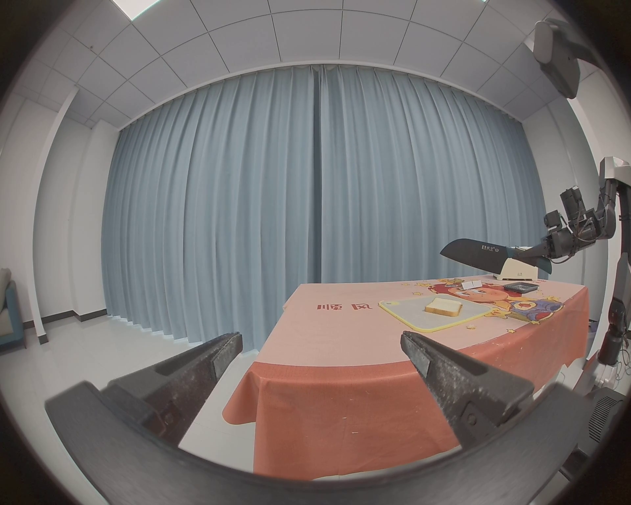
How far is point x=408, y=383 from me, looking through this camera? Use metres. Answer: 0.16 m, roughly.
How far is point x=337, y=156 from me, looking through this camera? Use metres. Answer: 1.25 m, roughly.
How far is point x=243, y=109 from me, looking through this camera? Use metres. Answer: 1.28 m, roughly.
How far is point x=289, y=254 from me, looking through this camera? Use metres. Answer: 1.26 m, roughly.
